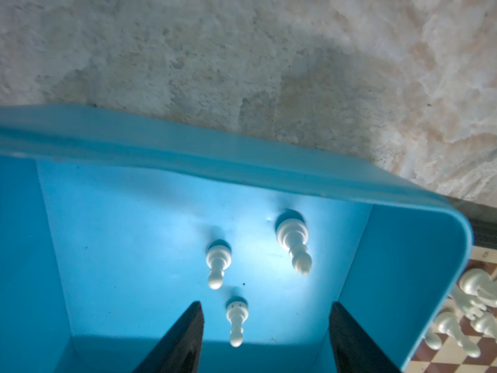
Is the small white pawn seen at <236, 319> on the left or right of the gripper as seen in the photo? left
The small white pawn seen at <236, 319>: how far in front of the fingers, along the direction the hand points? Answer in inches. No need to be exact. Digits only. 1
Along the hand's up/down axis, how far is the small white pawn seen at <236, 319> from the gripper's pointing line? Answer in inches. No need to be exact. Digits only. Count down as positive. +2
